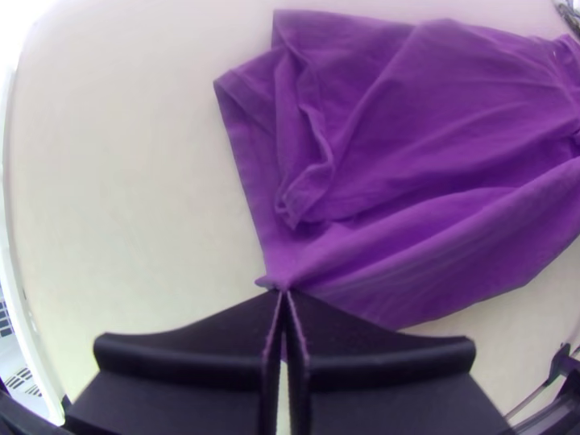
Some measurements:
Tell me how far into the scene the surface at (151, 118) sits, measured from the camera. 8.0 in
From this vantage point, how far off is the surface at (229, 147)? 8.0 in
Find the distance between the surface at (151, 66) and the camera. 8.0 in
